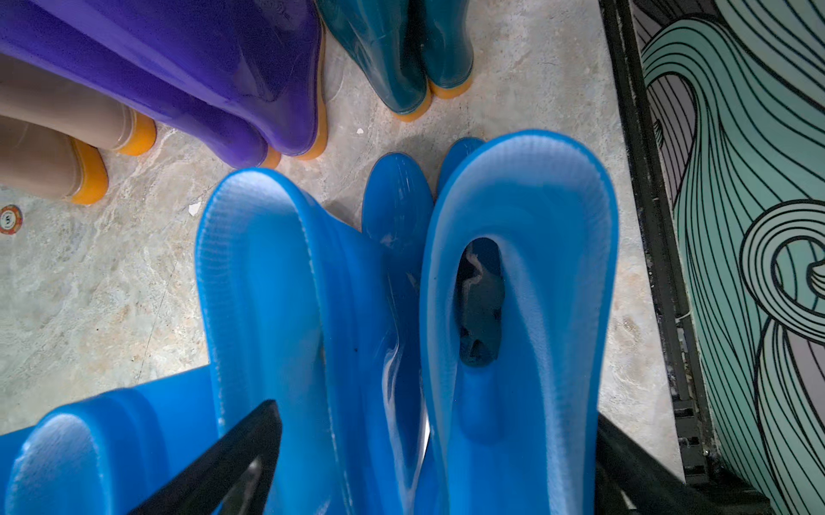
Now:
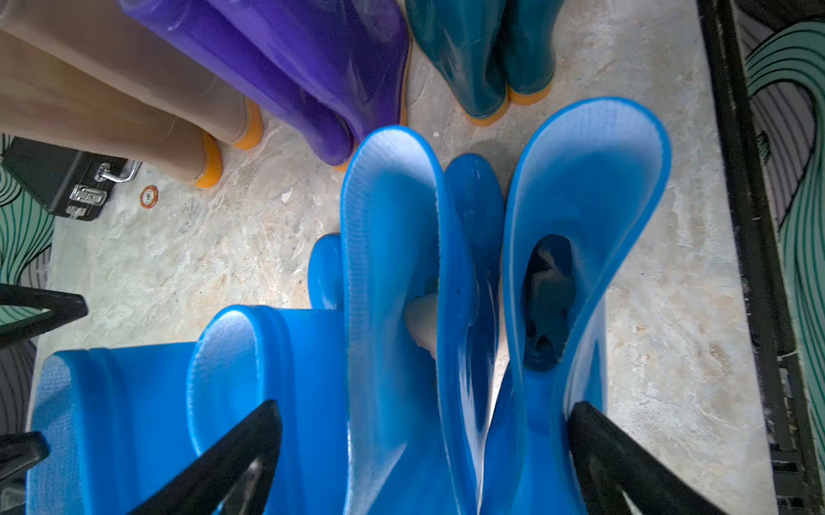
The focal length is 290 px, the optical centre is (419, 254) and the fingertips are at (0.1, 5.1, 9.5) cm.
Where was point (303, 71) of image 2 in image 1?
[178, 73]
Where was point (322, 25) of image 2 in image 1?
[196, 18]
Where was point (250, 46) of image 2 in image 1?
[99, 46]
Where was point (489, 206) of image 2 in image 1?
[418, 211]
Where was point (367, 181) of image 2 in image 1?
[235, 228]
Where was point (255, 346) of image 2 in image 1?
[95, 447]
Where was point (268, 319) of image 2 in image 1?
[115, 407]
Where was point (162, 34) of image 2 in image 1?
out of view
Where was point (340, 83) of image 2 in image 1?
[230, 83]
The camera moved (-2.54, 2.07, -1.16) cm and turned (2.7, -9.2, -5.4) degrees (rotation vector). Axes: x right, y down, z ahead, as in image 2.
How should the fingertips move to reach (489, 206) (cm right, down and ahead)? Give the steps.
In image 1: (418, 211)
Lens distortion: small
Without the rotation = (418, 211) rotated by (-2.7, 9.2, 5.4) degrees = (468, 227)
Disparity in x = 468 - 489 = -21 px
Pixels from centre = 468 - 419 = 49 px
Depth = (focal length * move right - pixels from centre * move ahead) / disparity = (290 * (-2.54) - 49 * (-1.16)) / (-21) = (-736.6 - (-56.84)) / (-21) = -679.76 / (-21) = 32.4 cm
Right of the camera ~ 7.8 cm
Down from the camera ~ -5.0 cm
From the fingertips = (right, down, depth) - fingertips = (7.8, -5.0, 32.4) - (0.1, 5.1, 9.5) = (7.7, -10.1, 22.9) cm
Between the fingers? no
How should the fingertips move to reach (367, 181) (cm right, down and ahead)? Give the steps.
In image 1: (235, 228)
Lens distortion: small
Without the rotation = (235, 228) rotated by (-2.7, 9.2, 5.4) degrees = (298, 230)
Disparity in x = 298 - 367 = -69 px
Pixels from centre = 298 - 419 = -121 px
Depth = (focal length * move right - pixels from centre * move ahead) / disparity = (290 * (-2.54) - (-121) * (-1.16)) / (-69) = (-736.6 - 140.36) / (-69) = -876.96 / (-69) = 12.7 cm
Right of the camera ~ -2.3 cm
Down from the camera ~ -3.0 cm
From the fingertips = (right, down, depth) - fingertips = (-2.3, -3.0, 12.7) - (0.1, 5.1, 9.5) = (-2.4, -8.1, 3.2) cm
Between the fingers? no
